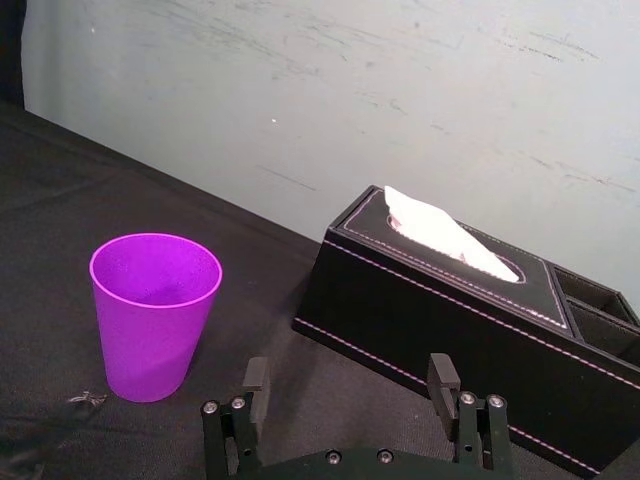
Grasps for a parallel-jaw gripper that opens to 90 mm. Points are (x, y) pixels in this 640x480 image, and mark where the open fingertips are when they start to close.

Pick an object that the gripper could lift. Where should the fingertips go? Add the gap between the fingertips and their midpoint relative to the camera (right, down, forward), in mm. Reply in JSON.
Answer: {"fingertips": [[65, 305], [232, 313]], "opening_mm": 86, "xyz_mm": [-93, 35, 216]}

